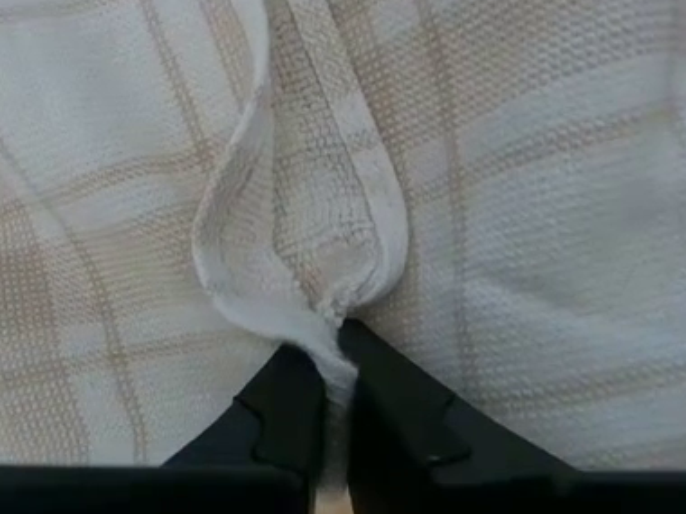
Q: How far would I have to move to get from the surface at <145, 367> to the surface at <91, 6> in a straight line? Roughly is fine.
A: Around 8 centimetres.
Q: How far would I have to move to get from the surface at <414, 495> to the surface at <121, 65> in a straight line? Roughly is fine.
A: Around 10 centimetres.
Q: How far would I have to move to get from the surface at <428, 392> to the surface at <291, 428> in a straight line? Roughly is fine.
A: Around 2 centimetres.
Q: Distance of the surface at <145, 367> from camera < 6 centimetres?
A: Nope.
Q: distance from camera to the surface at <121, 65>? Roughly is fine.
A: Around 12 centimetres.
Q: Along the viewing direction, how far away is the surface at <428, 392>? Roughly is fine.
A: Around 8 centimetres.
Q: Estimate the camera's range to the surface at <9, 204>. Roughly is fine.
A: Around 12 centimetres.
